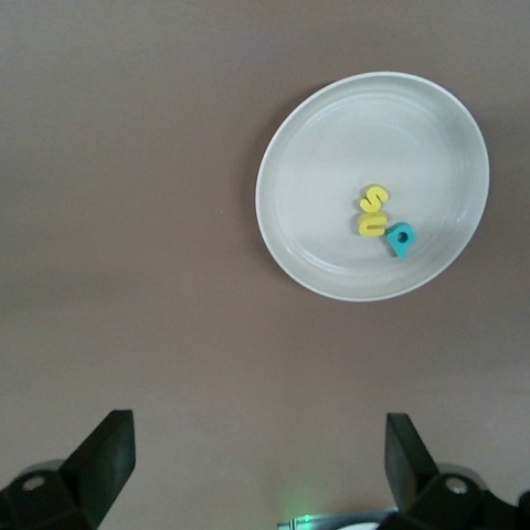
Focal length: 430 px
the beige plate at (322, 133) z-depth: 34.9 cm
